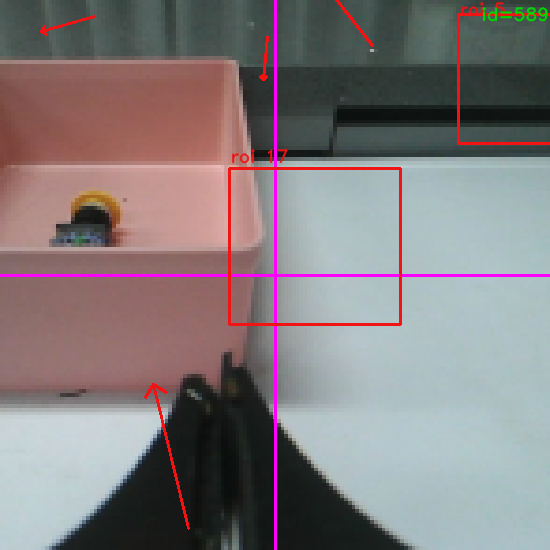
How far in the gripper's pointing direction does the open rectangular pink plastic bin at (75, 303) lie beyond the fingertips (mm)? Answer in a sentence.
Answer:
The along-axis distance from the fingertips to the open rectangular pink plastic bin at (75, 303) works out to 153 mm.
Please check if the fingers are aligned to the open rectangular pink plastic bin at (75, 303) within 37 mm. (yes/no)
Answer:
no
